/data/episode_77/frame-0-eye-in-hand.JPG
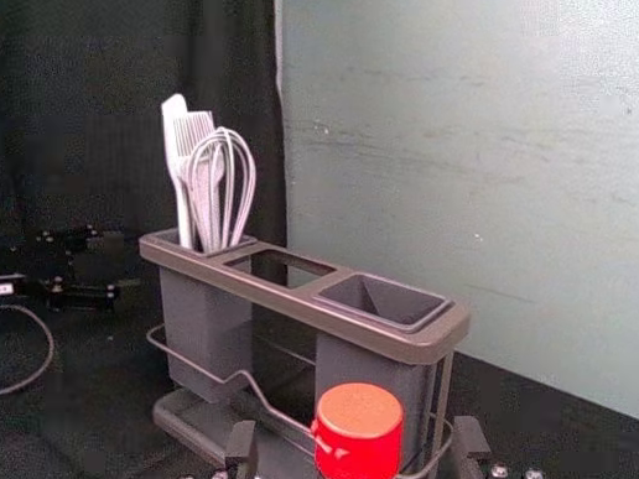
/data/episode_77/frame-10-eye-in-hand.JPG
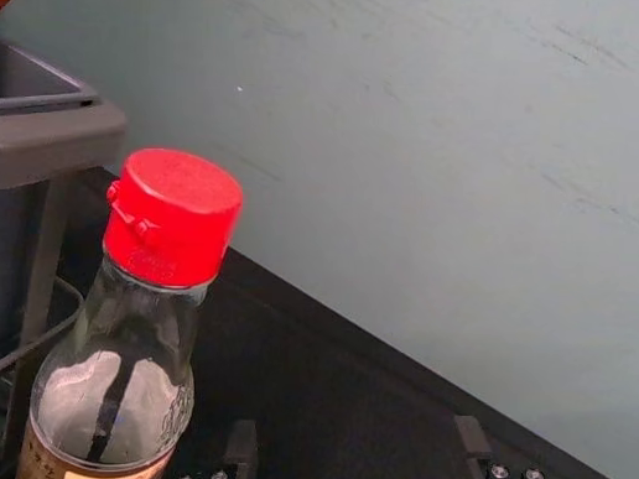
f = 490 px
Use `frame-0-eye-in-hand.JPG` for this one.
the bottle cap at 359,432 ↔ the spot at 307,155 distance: 870 millimeters
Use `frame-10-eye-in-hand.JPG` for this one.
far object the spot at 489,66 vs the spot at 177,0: the spot at 177,0
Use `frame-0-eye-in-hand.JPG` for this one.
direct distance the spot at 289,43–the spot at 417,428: 848 millimeters
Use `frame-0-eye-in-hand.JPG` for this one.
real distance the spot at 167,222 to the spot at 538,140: 677 millimeters
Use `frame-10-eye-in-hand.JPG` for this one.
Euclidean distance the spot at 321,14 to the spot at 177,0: 208 millimeters
